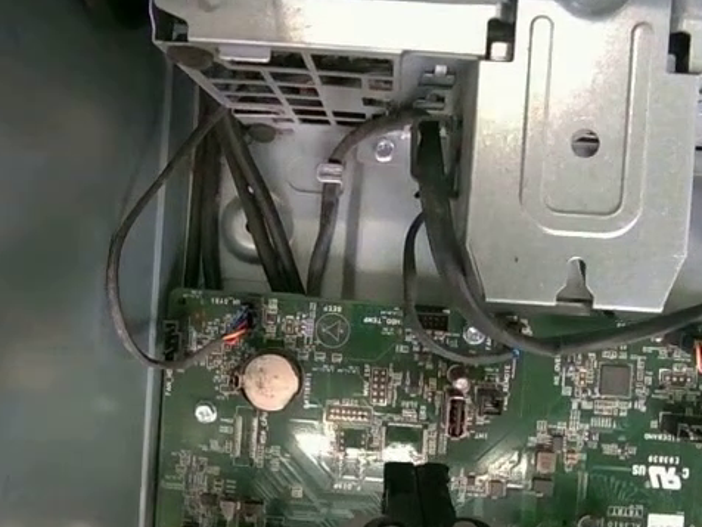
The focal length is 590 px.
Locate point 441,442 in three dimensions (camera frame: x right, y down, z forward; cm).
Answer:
(3.3, 6.4, 20.9)

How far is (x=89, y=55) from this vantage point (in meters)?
0.15

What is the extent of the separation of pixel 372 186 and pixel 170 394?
10.6 centimetres

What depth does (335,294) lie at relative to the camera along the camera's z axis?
22.4 cm

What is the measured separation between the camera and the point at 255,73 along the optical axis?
0.519 feet

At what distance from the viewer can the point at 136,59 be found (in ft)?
0.59

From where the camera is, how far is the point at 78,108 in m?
0.15

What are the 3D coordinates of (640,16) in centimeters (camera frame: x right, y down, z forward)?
(6.3, -5.3, 12.3)

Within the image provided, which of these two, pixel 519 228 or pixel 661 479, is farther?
pixel 661 479

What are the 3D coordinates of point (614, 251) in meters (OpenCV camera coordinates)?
(0.057, -0.003, 0.124)

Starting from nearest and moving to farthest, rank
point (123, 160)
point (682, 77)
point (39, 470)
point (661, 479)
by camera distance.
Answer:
point (682, 77) → point (39, 470) → point (123, 160) → point (661, 479)

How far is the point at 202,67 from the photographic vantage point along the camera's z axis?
145 mm

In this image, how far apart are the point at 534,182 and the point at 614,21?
1.53 inches

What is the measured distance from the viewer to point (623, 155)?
124 millimetres

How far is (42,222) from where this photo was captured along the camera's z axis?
5.38 inches

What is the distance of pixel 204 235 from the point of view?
0.23m

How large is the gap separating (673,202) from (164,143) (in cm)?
15.8

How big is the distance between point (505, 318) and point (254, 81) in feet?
0.38

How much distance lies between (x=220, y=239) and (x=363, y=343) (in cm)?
6.9

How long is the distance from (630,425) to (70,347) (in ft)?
0.60

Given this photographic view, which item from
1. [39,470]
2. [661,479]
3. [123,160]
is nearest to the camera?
[39,470]

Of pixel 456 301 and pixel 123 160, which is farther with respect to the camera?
pixel 123 160

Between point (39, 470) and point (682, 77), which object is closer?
point (682, 77)
